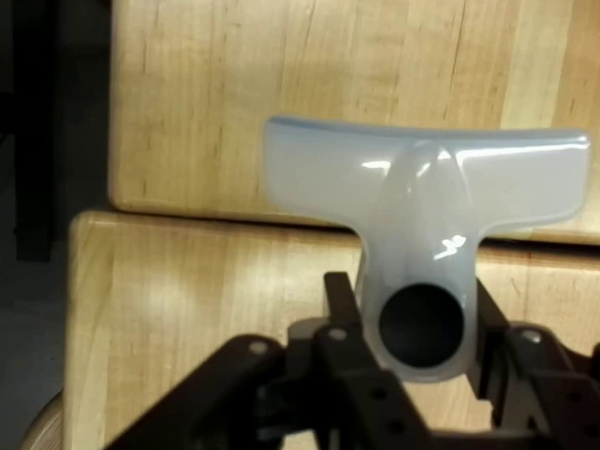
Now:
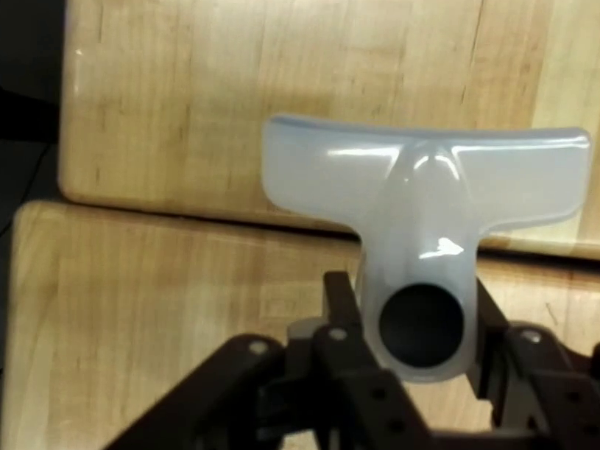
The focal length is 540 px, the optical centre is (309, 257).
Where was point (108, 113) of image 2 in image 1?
[152, 135]
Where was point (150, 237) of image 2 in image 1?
[191, 239]
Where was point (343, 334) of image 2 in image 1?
on the gripper
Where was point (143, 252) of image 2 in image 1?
[185, 252]
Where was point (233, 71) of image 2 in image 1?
[259, 97]
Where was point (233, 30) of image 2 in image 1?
[257, 63]
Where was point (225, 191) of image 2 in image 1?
[253, 198]
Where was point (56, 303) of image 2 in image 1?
[111, 299]
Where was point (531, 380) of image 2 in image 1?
on the gripper
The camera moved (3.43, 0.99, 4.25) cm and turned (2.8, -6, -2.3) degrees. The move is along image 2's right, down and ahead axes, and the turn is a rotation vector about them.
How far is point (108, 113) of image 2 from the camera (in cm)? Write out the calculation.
Same point in image 1: (152, 135)
Lens distortion: small
Corrected for the turn = (152, 135) rotated by (-2.8, 6, 2.3) degrees = (217, 160)
Shift in x = 217 - 108 = 109 px
Pixels from centre = 217 - 309 = -92 px
Depth = (focal length × move right - pixels from centre × move ahead) / shift = (540 × 3.43 - (-92) × 4.25) / 109 = (1852.2 - (-391)) / 109 = 2243.2 / 109 = 20.6 cm
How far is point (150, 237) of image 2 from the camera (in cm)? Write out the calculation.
Same point in image 1: (191, 239)
Lens distortion: small
Corrected for the turn = (191, 239) rotated by (-2.8, 6, 2.3) degrees = (249, 262)
Shift in x = 249 - 150 = 99 px
Pixels from centre = 249 - 309 = -60 px
Depth = (focal length × move right - pixels from centre × move ahead) / shift = (540 × 3.43 - (-60) × 4.25) / 99 = (1852.2 - (-255)) / 99 = 2107.2 / 99 = 21.3 cm
